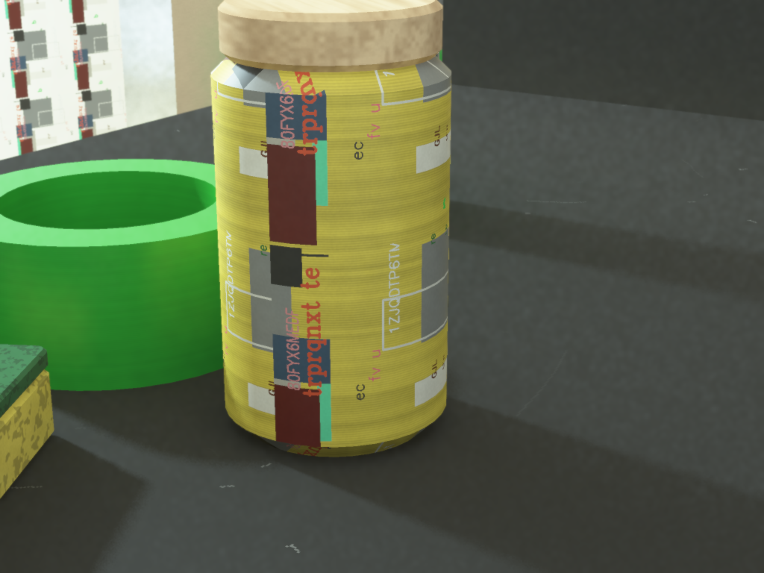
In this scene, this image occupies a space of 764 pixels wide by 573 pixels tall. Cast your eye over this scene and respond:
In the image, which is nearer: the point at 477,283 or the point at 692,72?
the point at 477,283

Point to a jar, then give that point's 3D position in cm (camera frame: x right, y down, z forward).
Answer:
(333, 220), at (-1.3, -1.7, 35.0)

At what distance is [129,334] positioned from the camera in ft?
1.376

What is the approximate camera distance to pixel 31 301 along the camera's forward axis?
0.416 metres

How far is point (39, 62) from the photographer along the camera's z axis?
137.23 inches

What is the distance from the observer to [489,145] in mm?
746

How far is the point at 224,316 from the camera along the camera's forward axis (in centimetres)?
38.1

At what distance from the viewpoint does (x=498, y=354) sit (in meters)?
0.452

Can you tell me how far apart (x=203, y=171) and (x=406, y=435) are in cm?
16.3

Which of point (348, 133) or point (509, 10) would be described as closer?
point (348, 133)

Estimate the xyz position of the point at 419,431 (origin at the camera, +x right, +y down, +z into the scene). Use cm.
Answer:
(1.1, 4.2, 38.5)

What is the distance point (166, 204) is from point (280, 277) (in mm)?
153

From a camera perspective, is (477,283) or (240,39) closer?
(240,39)

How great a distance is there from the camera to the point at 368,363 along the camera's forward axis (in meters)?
0.365

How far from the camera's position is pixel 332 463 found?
0.375m

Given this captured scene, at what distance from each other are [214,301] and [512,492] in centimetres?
12.6

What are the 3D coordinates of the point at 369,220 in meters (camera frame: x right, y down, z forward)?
(-0.003, -0.017, 0.352)

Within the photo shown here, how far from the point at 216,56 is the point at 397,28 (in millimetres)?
2064
